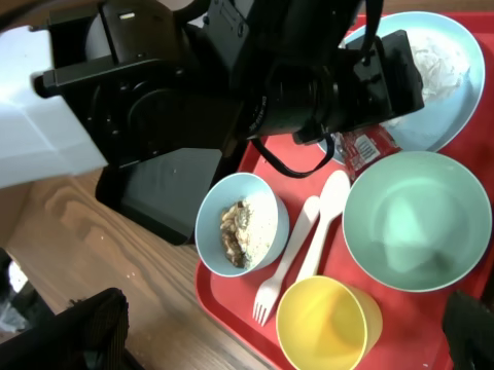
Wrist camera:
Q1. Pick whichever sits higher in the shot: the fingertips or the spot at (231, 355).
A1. the fingertips

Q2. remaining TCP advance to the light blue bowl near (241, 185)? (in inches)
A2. around 11.7 in

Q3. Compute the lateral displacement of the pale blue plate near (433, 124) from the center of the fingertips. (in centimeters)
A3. right: 14.8 cm

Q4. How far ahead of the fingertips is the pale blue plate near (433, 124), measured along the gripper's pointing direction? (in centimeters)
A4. around 25.8 cm

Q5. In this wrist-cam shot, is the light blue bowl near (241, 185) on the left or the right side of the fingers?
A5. left

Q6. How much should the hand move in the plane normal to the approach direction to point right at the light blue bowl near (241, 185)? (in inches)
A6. left: 2.2 in and down: 3.9 in

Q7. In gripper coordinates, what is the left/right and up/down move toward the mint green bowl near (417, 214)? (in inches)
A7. right: 4.9 in and down: 3.4 in

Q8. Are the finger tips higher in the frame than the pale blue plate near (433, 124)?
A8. no

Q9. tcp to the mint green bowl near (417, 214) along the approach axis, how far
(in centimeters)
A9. around 20.7 cm

